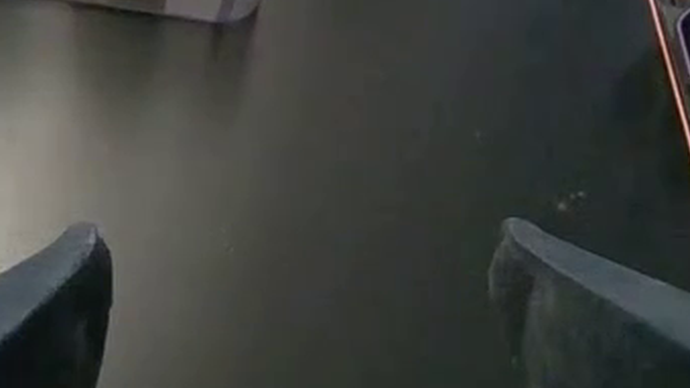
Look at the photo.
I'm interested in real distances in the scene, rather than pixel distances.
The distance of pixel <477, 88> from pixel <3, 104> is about 21.7cm.
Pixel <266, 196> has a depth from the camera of 26.8cm.
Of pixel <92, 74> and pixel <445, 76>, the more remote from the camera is pixel <445, 76>.
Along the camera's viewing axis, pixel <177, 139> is 26.2cm out.
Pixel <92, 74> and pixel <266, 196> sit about 8.9cm from each other.
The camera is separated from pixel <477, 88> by 32.9cm.
